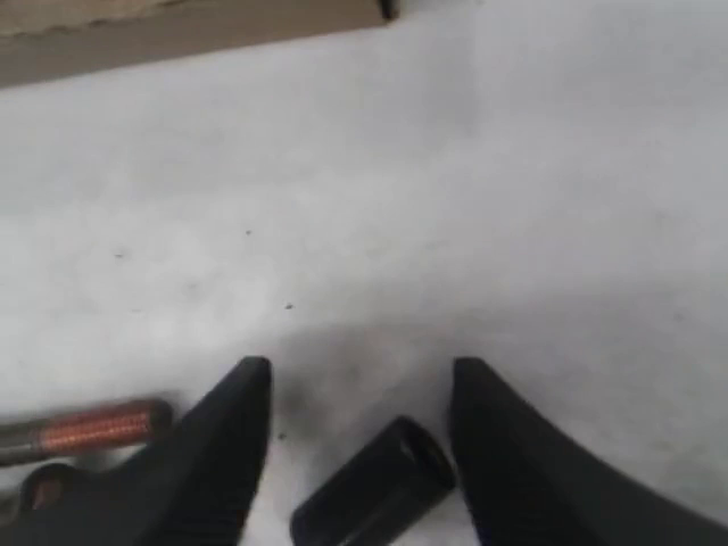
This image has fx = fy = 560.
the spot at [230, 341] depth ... 5.0 in
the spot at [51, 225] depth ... 5.1 in
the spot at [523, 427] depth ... 3.5 in
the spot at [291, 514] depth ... 5.1 in
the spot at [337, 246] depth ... 4.8 in
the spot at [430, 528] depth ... 4.9 in
